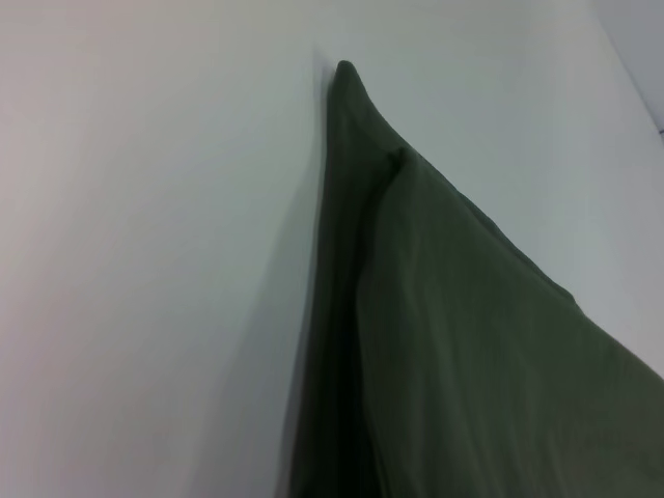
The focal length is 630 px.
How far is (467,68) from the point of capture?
0.430 meters

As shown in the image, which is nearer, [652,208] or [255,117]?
[255,117]

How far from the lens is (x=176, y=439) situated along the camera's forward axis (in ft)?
0.534

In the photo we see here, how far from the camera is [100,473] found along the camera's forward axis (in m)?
0.144

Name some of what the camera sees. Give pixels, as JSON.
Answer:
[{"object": "shirt", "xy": [457, 354]}]

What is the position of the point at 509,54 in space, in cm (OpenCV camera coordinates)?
(15.2, -16.4, 52.3)

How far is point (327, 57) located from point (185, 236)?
0.137m

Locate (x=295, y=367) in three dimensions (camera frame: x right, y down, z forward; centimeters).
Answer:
(-1.0, 3.7, 20.6)

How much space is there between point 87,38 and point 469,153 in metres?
0.258

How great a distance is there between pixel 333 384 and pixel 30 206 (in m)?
0.110

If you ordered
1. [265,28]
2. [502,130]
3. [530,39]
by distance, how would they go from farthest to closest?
[530,39] > [502,130] > [265,28]

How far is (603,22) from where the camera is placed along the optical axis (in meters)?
0.950

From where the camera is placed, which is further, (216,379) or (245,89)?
(245,89)

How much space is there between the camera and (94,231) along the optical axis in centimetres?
16.3

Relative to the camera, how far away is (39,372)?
14.1 cm

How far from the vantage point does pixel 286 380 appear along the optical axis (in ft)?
0.660

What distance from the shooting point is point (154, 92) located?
195 mm

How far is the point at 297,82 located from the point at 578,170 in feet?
1.330
